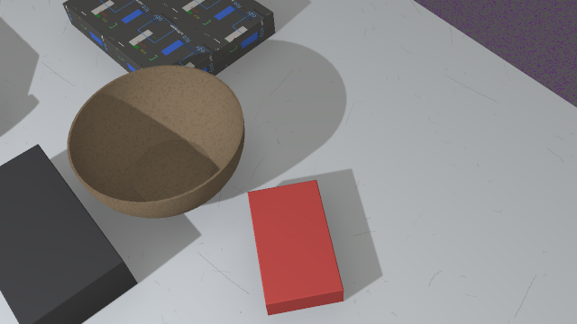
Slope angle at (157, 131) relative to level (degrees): 38
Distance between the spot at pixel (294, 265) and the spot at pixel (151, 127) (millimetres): 199
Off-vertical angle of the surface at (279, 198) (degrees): 90
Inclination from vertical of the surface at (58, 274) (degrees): 90
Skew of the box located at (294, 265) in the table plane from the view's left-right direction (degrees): 80
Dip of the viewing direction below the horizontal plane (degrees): 54
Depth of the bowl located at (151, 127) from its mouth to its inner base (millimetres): 61
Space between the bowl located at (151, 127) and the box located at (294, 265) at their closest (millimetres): 18
